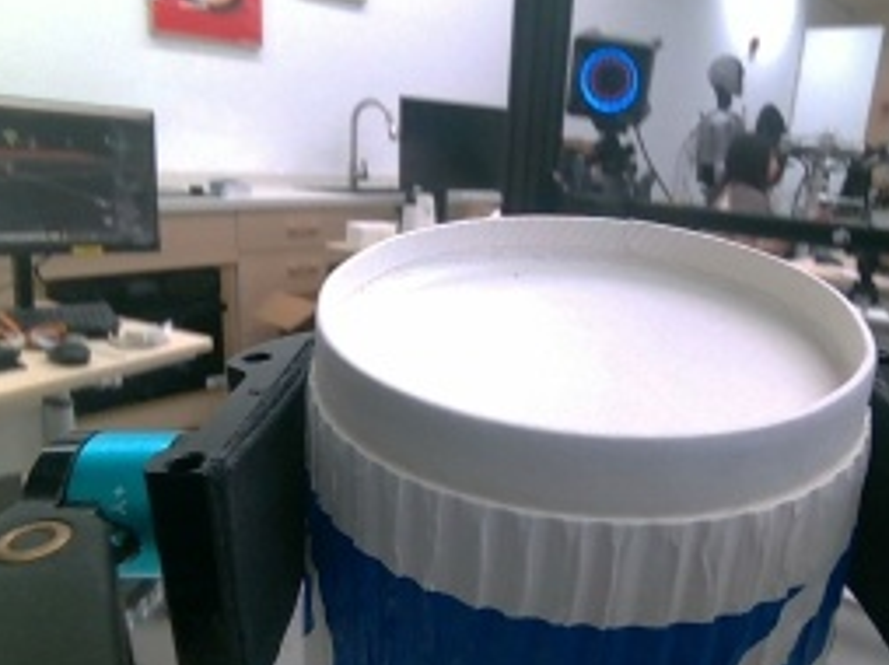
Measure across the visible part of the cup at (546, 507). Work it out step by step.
Real span: about 5.6 cm
Edge pixels: (313, 507), (859, 507)
Apparent span = 859 - 313 = 546 px
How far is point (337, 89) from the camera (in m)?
3.363
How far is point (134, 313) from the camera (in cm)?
249.3
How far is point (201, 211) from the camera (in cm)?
259.4
